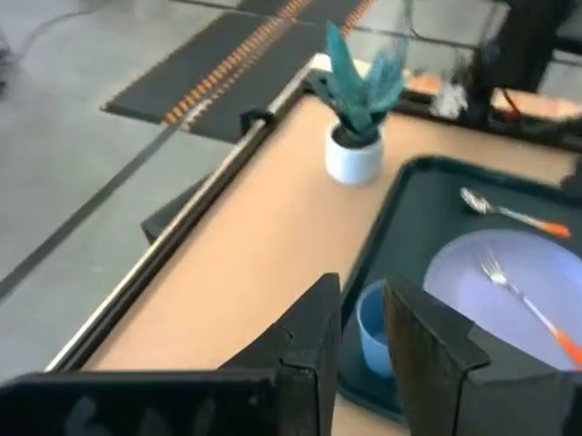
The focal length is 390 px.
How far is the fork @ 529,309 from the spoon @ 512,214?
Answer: Approximately 19cm.
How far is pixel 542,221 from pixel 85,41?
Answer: Approximately 344cm.
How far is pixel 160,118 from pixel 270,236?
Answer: Approximately 200cm.
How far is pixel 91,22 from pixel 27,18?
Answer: Approximately 52cm.
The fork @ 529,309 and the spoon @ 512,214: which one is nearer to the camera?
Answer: The fork.
